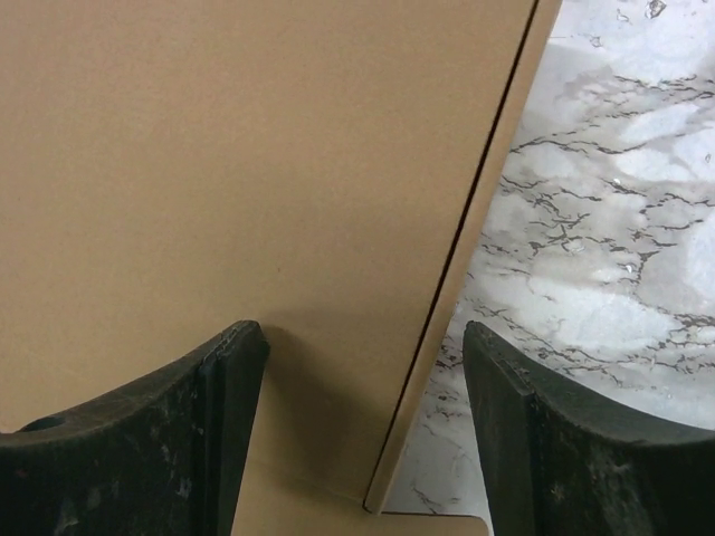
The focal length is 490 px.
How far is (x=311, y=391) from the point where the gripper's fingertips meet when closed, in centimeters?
2.4

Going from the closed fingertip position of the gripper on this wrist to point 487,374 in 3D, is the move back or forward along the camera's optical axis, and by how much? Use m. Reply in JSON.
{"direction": "back", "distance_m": 0.037}

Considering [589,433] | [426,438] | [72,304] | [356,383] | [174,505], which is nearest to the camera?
[589,433]

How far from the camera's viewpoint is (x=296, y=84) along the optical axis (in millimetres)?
155

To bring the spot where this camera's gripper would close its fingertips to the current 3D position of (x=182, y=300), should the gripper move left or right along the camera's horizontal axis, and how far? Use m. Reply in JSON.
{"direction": "left", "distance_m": 0.059}

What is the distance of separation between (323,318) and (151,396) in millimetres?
69

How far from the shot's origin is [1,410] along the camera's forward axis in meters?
0.180

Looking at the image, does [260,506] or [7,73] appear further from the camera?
[7,73]

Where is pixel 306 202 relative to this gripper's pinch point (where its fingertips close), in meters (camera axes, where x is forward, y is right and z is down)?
(0.004, -0.017, -0.040)

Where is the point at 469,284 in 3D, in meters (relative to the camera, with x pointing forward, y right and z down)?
(0.201, 0.047, 0.007)

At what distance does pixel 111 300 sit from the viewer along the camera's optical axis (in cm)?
17.0

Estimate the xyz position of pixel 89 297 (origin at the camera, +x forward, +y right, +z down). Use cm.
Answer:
(17.2, -9.3, 1.0)

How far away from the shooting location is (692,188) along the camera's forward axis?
182 millimetres

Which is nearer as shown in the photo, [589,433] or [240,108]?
[589,433]

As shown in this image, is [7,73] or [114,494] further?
[7,73]

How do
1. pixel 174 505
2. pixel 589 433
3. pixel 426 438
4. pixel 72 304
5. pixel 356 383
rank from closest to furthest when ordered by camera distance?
pixel 589 433 → pixel 174 505 → pixel 356 383 → pixel 72 304 → pixel 426 438

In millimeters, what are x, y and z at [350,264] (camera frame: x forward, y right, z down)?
(150, -2, -1)

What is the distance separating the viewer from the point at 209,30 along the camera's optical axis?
0.537ft

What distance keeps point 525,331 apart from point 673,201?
0.076 m

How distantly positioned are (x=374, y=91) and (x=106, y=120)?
96 mm

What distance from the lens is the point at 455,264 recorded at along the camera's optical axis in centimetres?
14.3

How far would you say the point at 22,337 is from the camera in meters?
0.178

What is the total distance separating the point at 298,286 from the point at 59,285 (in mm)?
90

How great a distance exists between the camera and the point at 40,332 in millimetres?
177

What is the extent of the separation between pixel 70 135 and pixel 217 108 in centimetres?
5.7

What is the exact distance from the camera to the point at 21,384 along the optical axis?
7.02 inches

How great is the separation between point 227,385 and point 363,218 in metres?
0.064
